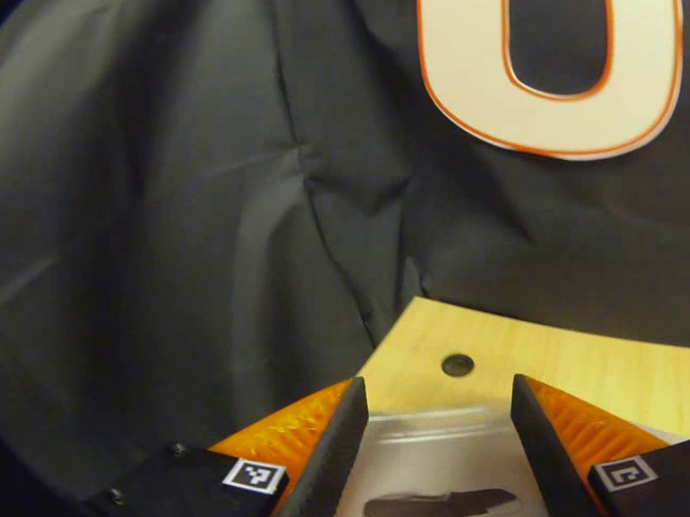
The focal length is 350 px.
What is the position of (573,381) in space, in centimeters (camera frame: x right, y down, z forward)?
(34.1, 23.1, 41.5)

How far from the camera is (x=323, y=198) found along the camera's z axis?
0.602 meters

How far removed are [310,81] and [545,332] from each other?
2.092 ft

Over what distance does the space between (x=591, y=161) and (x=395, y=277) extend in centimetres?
44.0

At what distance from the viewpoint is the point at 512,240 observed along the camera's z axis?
429 millimetres

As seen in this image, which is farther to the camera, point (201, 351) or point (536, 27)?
point (201, 351)

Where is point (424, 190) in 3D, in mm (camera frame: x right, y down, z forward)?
(123, -122, 514)

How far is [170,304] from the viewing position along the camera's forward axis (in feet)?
1.692

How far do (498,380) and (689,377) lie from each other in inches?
13.97

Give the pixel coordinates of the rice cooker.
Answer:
(434, 475)

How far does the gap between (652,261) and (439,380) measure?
37.3cm

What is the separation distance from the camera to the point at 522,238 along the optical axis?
0.410 m

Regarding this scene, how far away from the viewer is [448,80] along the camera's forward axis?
0.338 meters

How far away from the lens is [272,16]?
45.1 cm

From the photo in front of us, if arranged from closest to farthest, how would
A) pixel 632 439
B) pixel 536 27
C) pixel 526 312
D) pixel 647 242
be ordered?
pixel 632 439, pixel 536 27, pixel 647 242, pixel 526 312

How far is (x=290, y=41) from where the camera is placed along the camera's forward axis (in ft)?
1.544

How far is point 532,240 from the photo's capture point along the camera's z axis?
39.9cm

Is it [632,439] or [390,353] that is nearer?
[632,439]

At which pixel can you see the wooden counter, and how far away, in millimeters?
(669,385), 325 millimeters
